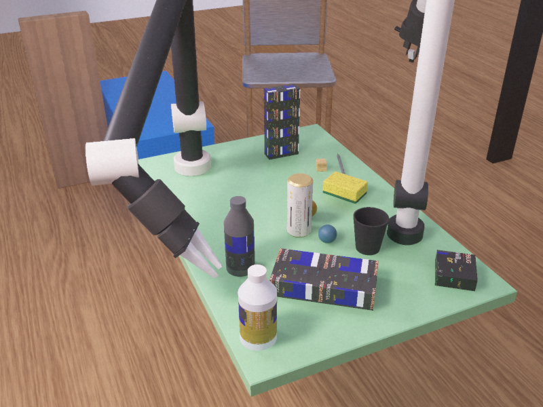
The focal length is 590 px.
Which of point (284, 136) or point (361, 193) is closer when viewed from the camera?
point (361, 193)

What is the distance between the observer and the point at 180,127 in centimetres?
143.0

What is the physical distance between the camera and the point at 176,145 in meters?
2.47

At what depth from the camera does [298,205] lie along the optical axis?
4.028ft

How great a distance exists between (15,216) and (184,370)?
4.031 feet

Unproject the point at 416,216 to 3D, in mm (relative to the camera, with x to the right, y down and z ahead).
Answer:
(302, 26, 1233)

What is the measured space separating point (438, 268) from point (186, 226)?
0.49 meters

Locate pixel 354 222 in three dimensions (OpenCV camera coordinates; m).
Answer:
(0.168, 0.039, 1.200)

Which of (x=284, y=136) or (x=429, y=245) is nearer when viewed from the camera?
(x=429, y=245)

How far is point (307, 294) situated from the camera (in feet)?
3.60

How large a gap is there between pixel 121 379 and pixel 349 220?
0.98 m

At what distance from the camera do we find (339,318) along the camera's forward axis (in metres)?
1.07

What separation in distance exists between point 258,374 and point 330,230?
1.252 feet

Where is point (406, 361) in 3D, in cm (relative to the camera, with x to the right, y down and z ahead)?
(43.9, 51.2, 192.3)

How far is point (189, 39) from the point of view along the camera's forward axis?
129.8 centimetres

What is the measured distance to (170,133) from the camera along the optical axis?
2439mm

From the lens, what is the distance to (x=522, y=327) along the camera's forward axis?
2047 mm

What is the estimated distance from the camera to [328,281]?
43.08 inches

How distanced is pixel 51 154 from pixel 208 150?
1401mm

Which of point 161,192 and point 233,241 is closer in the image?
point 161,192

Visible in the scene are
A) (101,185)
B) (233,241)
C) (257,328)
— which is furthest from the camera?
(101,185)

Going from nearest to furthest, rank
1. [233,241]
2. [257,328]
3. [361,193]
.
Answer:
[257,328] → [233,241] → [361,193]

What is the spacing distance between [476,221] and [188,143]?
159.1cm
